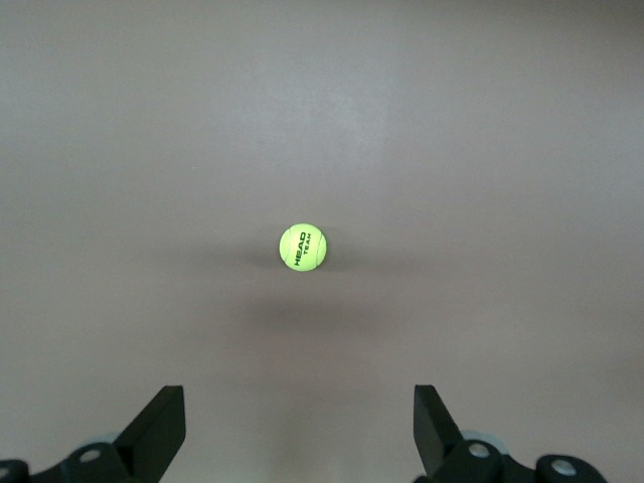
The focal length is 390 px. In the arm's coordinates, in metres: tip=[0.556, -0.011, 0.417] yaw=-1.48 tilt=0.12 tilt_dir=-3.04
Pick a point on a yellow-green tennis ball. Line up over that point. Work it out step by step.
Yellow-green tennis ball: at (303, 244)
Spot straight below the gripper: (317, 233)
Error right in the image ≈ -0.018 m
Error up in the image ≈ -0.011 m
Image right, in the arm's axes = (cos(yaw), sin(yaw)) = (cos(-1.48), sin(-1.48)) = (0.091, -0.996)
Image up, in the arm's axes = (-sin(yaw), cos(yaw)) = (0.996, 0.091)
Move = error right × image right + error up × image up = -0.018 × (0.091, -0.996) + (-0.011) × (0.996, 0.091) = (-0.013, 0.017) m
Target = tip + move = (0.556, -0.011) + (-0.013, 0.017) = (0.543, 0.006) m
Distance to move = √((-0.013)² + 0.017²) = 0.021 m
Already lined up (within 0.02 m)? 0.021 ≥ 0.02, so no
